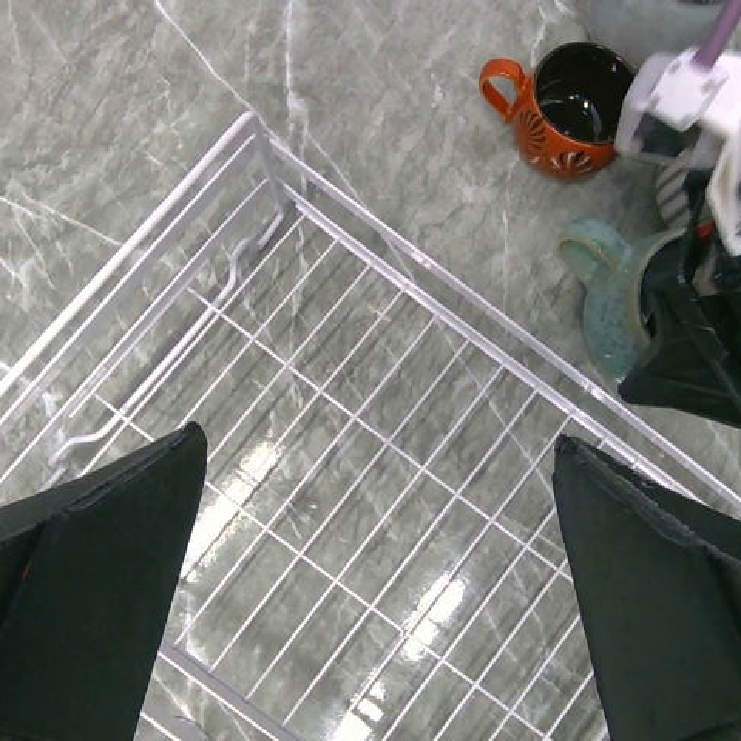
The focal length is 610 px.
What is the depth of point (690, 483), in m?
0.428
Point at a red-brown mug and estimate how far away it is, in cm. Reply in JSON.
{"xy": [564, 108], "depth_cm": 43.4}
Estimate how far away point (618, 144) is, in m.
0.252
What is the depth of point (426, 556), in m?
0.409
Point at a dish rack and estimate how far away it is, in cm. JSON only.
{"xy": [375, 587], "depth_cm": 40.4}
